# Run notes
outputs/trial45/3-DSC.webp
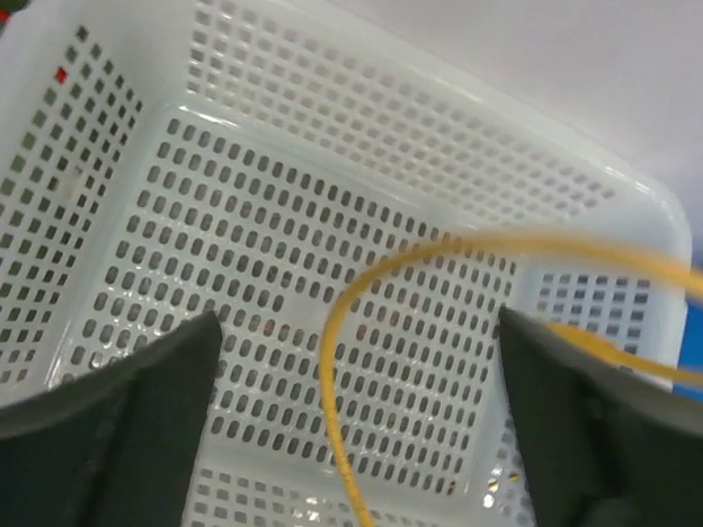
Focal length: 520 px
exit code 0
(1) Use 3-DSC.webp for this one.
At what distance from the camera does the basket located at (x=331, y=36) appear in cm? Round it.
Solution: It's 24 centimetres away.
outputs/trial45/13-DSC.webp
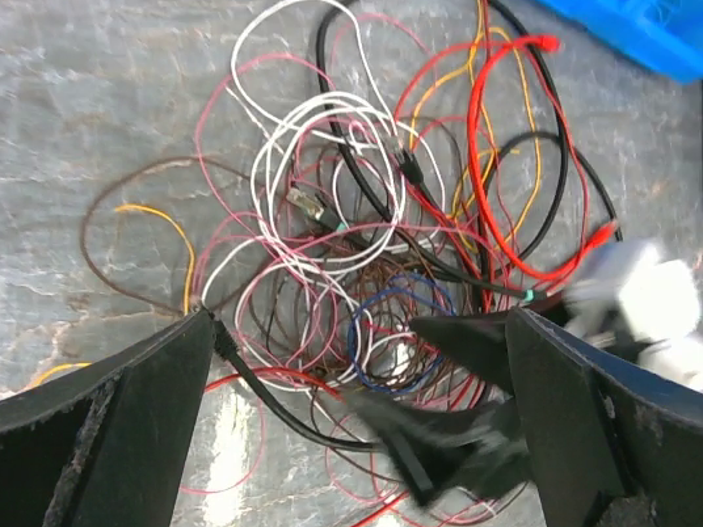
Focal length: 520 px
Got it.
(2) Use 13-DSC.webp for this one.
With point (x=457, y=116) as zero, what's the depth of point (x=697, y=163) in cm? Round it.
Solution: Point (x=697, y=163) is farther by 18 centimetres.
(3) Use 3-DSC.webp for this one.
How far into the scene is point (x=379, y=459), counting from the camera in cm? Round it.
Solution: Roughly 33 centimetres.
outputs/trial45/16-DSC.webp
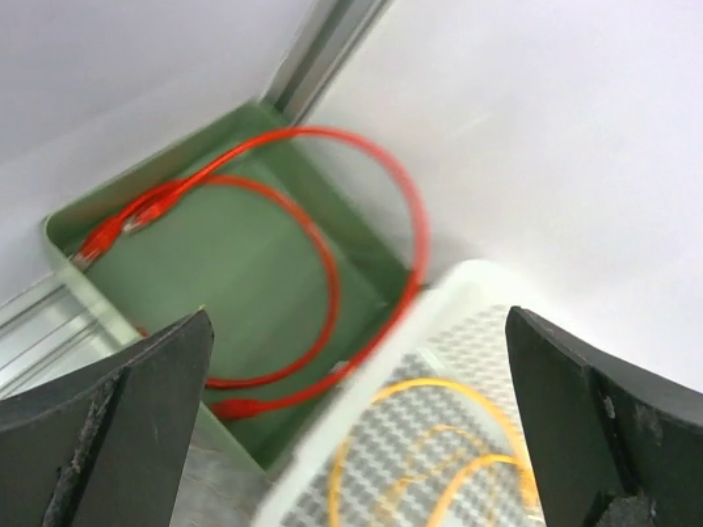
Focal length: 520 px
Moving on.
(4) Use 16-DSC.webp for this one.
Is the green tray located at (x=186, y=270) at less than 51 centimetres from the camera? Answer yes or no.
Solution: Yes.
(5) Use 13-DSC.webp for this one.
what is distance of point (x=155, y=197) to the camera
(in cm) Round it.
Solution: Estimated at 31 centimetres.
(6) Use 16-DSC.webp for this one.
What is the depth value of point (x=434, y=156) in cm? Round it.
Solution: I'd say 37 centimetres.
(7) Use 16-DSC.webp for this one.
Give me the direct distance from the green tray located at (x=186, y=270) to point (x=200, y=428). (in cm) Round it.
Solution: That's roughly 11 centimetres.
